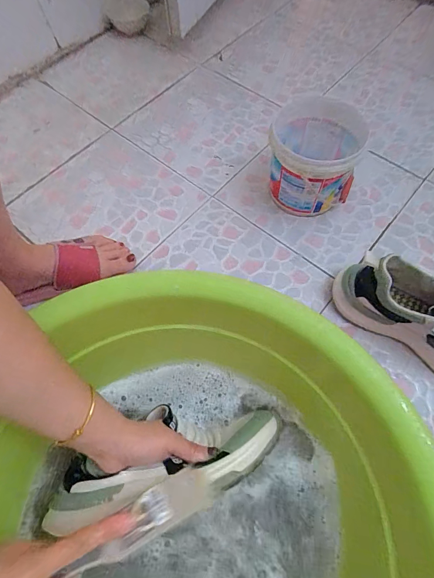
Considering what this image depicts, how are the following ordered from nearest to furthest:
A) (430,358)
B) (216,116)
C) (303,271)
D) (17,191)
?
1. (430,358)
2. (303,271)
3. (17,191)
4. (216,116)

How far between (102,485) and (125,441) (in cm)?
5.6

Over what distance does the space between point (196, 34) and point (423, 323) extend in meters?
0.88

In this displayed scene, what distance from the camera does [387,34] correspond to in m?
0.84

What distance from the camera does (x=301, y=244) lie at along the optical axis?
0.59m

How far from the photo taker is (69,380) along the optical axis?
307mm

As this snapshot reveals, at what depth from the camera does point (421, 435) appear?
0.31 metres

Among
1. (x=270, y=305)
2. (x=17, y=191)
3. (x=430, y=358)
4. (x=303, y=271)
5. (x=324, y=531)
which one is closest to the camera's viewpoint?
(x=270, y=305)

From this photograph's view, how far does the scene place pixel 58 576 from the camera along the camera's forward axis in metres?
0.28

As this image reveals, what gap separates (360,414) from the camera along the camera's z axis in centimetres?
34.3

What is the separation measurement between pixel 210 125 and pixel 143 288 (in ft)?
1.67

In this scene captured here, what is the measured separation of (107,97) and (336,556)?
912 millimetres

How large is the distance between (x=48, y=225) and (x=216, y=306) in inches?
17.19

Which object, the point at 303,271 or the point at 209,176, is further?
the point at 209,176

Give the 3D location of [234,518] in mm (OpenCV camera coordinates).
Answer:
(21, 265, 382)

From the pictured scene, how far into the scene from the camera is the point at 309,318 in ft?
1.09

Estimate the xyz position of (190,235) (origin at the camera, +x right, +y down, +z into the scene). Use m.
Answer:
(-0.049, -0.098, 0.606)

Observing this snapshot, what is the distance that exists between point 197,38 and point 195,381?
2.927ft

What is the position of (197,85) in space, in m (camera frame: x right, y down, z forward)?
(-0.045, -0.461, 0.750)

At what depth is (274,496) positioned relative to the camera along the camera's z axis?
0.39 metres

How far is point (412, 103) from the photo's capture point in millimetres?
707

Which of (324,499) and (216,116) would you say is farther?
(216,116)

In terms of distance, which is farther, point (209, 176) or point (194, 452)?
point (209, 176)
